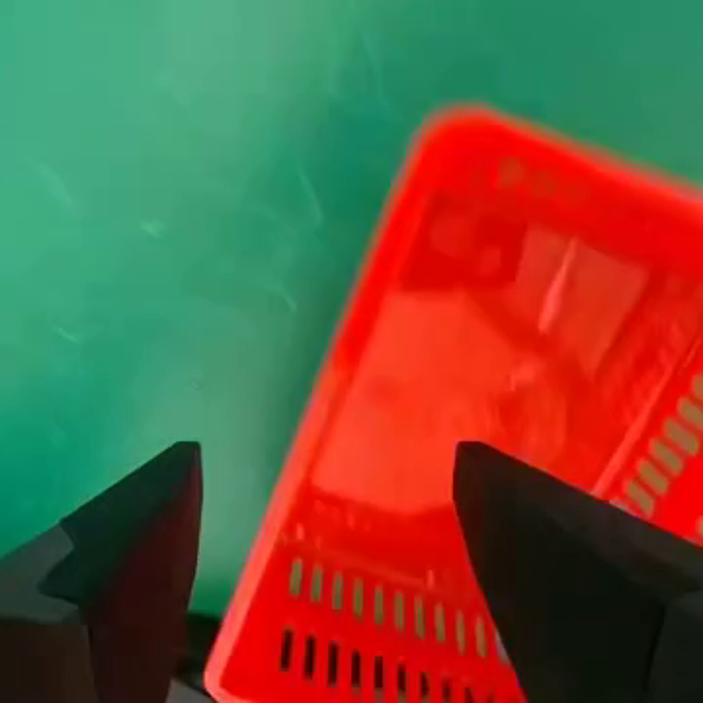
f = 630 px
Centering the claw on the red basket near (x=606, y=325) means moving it 8.1 centimetres right and 0.5 centimetres up.
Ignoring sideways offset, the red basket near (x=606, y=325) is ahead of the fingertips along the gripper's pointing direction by 6.9 centimetres.
